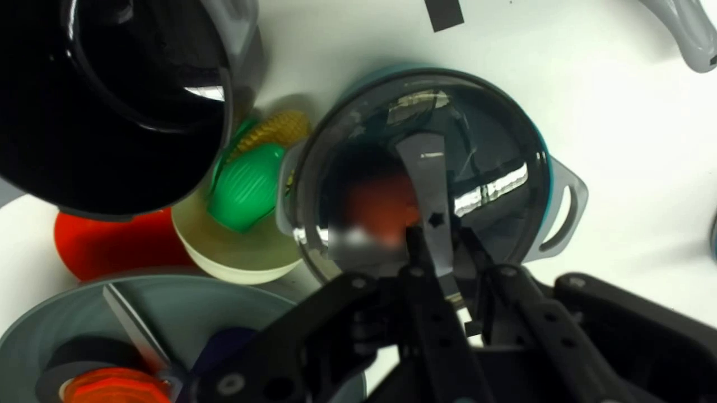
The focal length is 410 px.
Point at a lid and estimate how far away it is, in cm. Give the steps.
Position in the image: (354, 202)
Edges: (295, 183), (547, 157)
Size in pixels = sqrt((547 - 295)^2 + (183 - 157)^2) = 253 px
True size: about 10.9 cm
Depth = focal length * true size / size in pixels = 410 * 10.9 / 253 = 17.7 cm
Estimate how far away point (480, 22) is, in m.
0.232
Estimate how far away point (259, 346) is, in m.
0.095
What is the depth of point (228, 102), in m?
0.148
